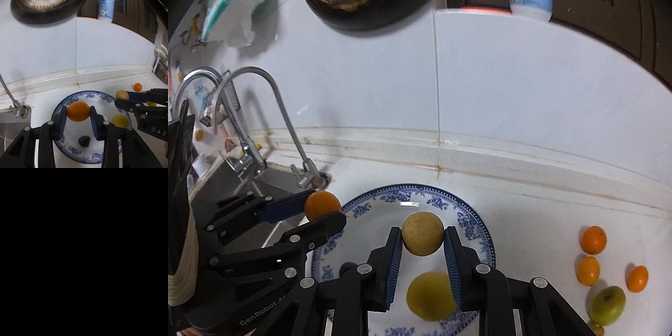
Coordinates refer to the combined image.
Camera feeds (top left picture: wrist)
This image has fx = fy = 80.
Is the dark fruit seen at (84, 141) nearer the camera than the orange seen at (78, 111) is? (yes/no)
No
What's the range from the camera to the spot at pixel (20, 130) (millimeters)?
151 mm
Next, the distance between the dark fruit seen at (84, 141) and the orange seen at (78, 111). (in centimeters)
10.2 cm
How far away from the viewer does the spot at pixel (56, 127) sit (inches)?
2.7 in
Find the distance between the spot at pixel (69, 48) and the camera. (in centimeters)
23.2 cm
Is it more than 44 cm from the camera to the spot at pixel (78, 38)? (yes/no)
No
